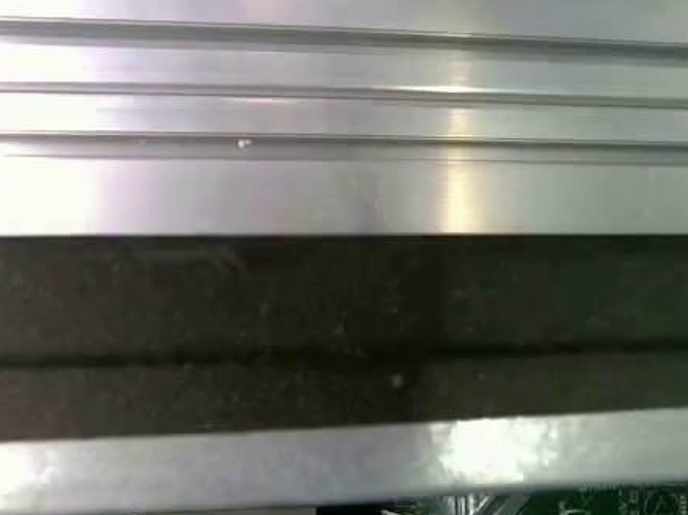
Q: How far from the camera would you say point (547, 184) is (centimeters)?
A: about 24.2cm
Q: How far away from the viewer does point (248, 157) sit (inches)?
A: about 8.8in
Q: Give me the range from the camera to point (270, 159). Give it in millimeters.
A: about 225mm
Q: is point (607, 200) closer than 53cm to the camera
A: yes
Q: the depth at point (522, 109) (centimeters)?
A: about 24.1cm
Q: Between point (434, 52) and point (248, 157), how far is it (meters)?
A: about 0.081m
